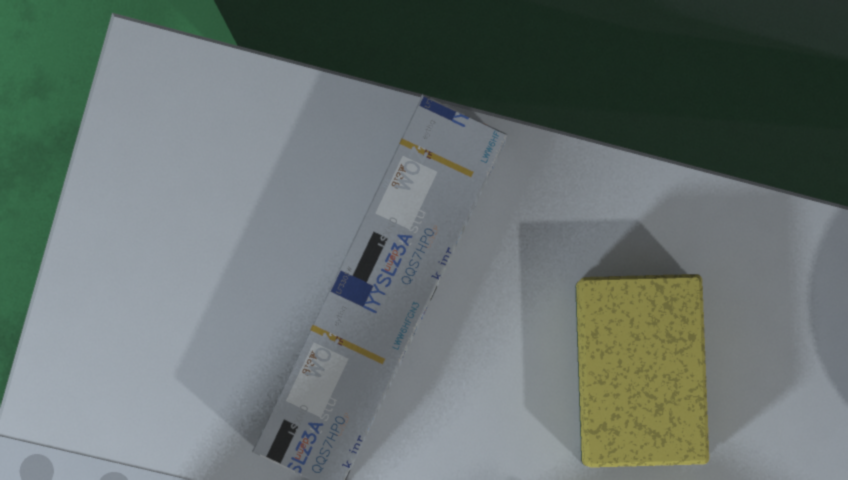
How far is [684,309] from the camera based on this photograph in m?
1.005

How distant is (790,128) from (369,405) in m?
0.457

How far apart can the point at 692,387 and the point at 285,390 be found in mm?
198

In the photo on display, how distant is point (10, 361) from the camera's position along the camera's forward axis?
187.4cm

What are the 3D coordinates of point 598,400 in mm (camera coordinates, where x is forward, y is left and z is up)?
(1001, -85, -78)

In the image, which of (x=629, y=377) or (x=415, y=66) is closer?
(x=629, y=377)

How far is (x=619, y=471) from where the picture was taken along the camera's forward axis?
102.9 cm

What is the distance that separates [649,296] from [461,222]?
0.324 feet

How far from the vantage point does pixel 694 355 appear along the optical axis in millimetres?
1003

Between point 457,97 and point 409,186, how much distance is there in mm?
577

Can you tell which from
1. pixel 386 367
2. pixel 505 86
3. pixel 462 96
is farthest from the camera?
pixel 462 96

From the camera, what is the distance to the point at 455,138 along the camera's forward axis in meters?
1.004

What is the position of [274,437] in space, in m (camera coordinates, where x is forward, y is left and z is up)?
(0.992, 0.072, -0.095)

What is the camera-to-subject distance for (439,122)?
100.5cm

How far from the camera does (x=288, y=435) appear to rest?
99.2 centimetres

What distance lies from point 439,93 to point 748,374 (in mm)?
591

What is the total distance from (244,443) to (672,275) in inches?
9.01

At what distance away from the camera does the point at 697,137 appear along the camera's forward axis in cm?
146.3

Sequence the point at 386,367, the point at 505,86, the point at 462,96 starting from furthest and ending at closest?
the point at 462,96 > the point at 505,86 > the point at 386,367

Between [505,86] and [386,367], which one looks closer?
[386,367]

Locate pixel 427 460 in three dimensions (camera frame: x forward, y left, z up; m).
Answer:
(1.030, -0.002, -0.110)

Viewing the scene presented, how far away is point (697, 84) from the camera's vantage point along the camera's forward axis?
1271 millimetres
